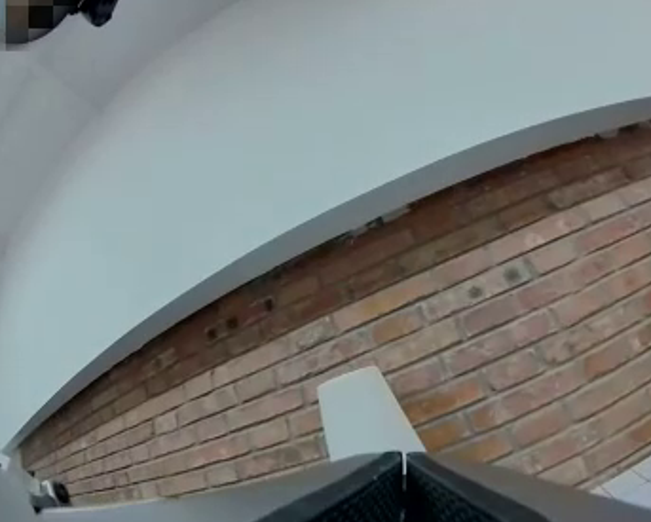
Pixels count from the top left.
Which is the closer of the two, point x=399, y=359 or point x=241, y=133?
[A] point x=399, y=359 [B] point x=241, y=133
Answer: A
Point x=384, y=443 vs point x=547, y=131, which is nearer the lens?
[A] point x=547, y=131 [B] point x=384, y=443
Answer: B
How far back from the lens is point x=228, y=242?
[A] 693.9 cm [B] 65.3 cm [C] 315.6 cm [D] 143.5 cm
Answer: B
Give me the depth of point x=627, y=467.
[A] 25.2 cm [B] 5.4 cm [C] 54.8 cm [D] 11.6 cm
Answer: A
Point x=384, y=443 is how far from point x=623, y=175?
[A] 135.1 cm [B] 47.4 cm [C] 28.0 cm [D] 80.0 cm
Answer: D
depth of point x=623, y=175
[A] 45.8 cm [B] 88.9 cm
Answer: A
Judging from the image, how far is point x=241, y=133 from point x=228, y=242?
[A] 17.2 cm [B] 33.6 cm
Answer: B
